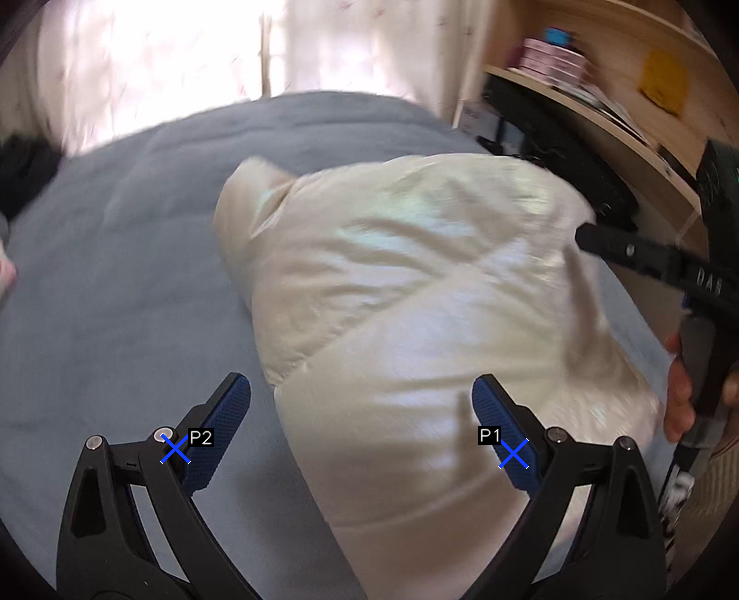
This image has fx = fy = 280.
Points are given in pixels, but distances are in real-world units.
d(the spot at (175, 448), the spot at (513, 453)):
10.0 cm.
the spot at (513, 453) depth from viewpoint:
7.1 cm.
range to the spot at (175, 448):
5.8 cm.
